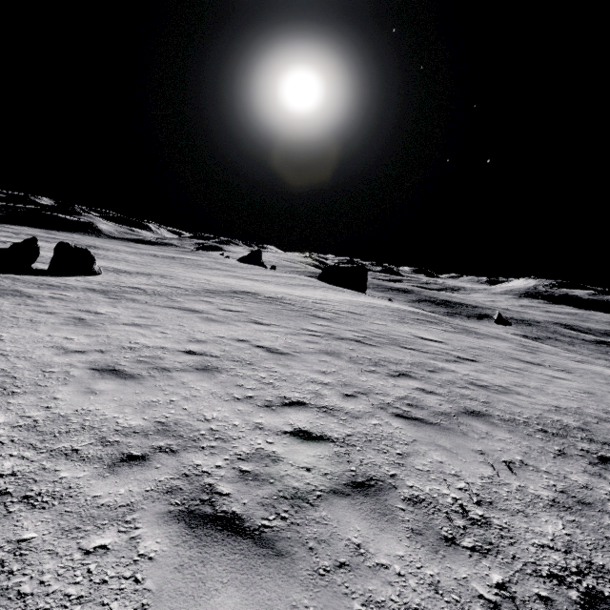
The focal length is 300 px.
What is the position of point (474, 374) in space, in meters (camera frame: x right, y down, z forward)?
(5.53, 2.26, 9.98)

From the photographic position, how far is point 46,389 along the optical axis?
15.7 feet

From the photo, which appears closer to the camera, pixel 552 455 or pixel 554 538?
pixel 554 538

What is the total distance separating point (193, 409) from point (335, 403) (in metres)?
2.60

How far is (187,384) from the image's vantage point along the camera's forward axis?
573 centimetres

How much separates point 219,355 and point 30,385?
11.8 feet

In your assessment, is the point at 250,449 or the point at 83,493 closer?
the point at 83,493

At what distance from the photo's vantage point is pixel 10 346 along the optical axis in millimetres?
6195

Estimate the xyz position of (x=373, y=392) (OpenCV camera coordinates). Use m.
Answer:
(1.53, 1.96, 6.87)

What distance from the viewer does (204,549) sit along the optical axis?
103 inches

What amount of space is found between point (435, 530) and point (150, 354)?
20.8 feet

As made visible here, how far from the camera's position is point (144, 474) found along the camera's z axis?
3.36 meters

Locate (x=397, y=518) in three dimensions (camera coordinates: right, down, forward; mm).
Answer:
(1010, 2325, 3314)

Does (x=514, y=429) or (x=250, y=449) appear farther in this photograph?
(x=514, y=429)

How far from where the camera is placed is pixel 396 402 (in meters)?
6.48

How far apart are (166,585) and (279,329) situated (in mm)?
9381

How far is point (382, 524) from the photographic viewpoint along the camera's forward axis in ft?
10.5

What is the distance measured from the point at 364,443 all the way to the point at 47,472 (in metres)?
3.92

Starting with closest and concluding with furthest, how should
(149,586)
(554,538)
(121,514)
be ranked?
(149,586), (121,514), (554,538)

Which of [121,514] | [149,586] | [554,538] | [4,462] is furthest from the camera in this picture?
[554,538]

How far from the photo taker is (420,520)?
334 cm

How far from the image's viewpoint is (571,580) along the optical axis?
295 cm

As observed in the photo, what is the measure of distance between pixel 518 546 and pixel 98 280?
22.7 m
